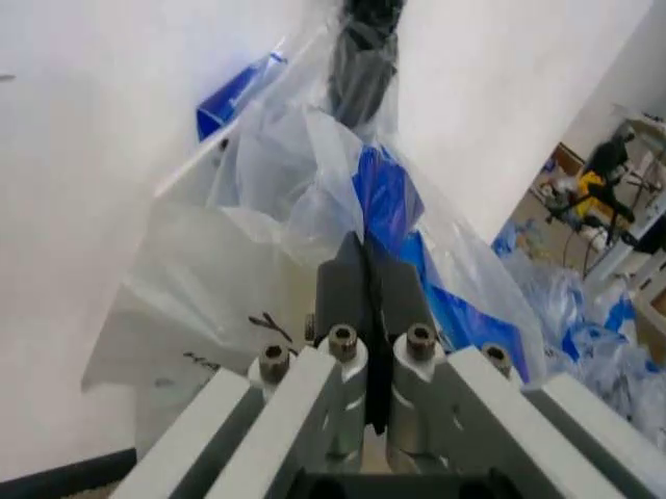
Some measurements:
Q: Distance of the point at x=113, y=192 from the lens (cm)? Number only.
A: 28.3
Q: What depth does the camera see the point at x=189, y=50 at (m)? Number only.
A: 0.256
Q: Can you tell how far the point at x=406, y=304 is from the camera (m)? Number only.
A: 0.102
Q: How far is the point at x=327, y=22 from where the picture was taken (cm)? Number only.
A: 28.6
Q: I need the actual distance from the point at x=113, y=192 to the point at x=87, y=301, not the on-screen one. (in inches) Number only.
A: 3.9
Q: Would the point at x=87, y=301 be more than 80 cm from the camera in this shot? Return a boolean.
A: False
